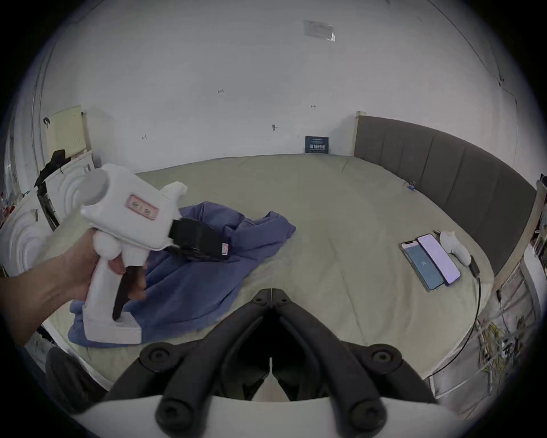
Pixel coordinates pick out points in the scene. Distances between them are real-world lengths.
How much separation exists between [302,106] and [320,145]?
12.28 inches

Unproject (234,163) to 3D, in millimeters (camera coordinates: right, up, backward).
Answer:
(-219, 309, -848)

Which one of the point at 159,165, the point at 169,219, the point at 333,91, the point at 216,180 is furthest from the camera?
the point at 159,165

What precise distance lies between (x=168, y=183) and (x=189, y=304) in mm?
653

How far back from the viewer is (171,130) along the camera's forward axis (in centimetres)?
87.5

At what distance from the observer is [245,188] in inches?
21.94

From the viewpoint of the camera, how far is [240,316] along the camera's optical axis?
0.07 metres

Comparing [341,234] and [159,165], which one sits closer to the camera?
[341,234]

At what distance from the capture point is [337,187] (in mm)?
551

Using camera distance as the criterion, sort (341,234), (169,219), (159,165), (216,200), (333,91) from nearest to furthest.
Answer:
(169,219) → (341,234) → (216,200) → (333,91) → (159,165)

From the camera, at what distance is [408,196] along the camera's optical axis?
46.9 cm

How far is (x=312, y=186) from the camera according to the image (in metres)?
0.56

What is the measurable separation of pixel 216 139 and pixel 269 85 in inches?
19.80

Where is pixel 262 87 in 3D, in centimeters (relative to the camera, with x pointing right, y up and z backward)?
(-7.0, 84.2, -80.8)

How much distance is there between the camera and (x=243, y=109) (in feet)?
2.89

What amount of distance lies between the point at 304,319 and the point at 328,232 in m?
0.31

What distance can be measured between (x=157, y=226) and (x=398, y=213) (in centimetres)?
57.2

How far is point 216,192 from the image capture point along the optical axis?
53.8 centimetres

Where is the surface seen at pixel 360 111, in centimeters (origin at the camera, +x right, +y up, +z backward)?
(64.3, 80.3, -91.5)

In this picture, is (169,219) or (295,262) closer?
(169,219)

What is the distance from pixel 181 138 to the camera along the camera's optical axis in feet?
3.02

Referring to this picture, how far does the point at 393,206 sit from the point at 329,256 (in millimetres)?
331

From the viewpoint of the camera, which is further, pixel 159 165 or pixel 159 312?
pixel 159 165
